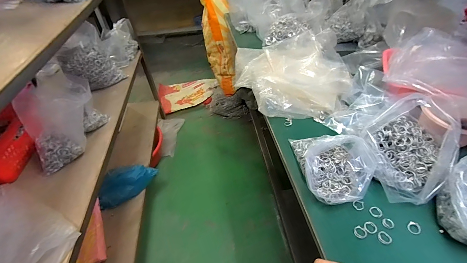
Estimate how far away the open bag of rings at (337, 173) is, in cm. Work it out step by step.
Edges: (297, 162), (376, 162)
Physical span: about 17.5 cm
Apparent span = 376 - 297 = 79 px
Focal length: about 230 px
Distance = focal length * physical span / apparent span = 230 * 17.5 / 79 = 50.9 cm
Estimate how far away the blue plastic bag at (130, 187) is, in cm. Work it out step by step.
Edges: (98, 199), (157, 169)
Physical span: about 31.0 cm
Apparent span = sqrt((157 - 98)^2 + (199 - 169)^2) = 66 px
Distance = focal length * physical span / apparent span = 230 * 31.0 / 66 = 108.0 cm
